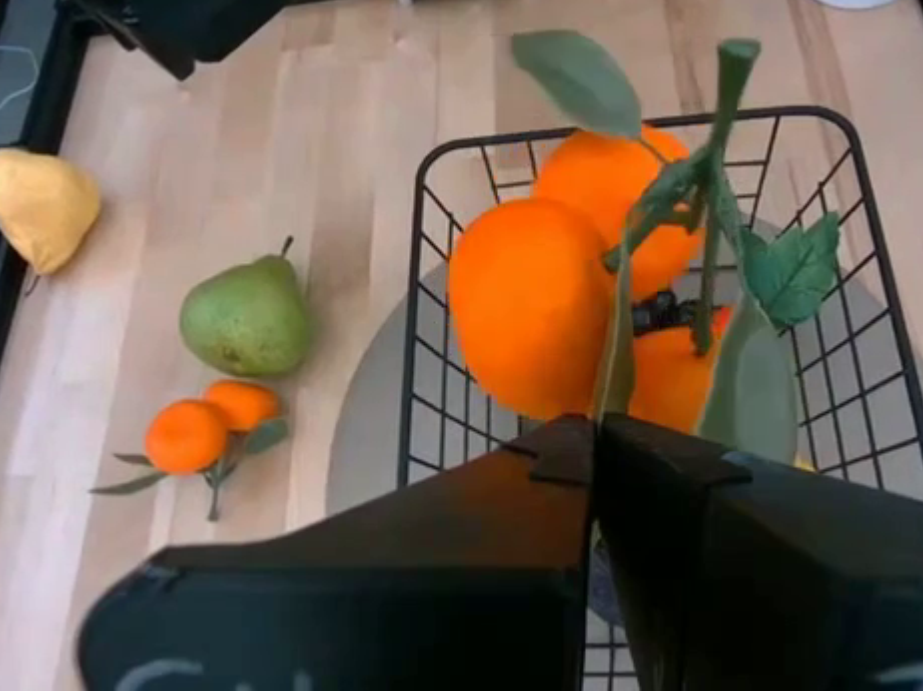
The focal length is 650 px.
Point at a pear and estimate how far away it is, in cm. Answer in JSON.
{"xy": [242, 314], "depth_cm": 39.2}
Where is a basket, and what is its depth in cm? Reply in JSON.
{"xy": [794, 158], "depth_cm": 45.8}
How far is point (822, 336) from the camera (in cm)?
40.2
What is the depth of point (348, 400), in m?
0.436
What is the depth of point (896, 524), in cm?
5.0
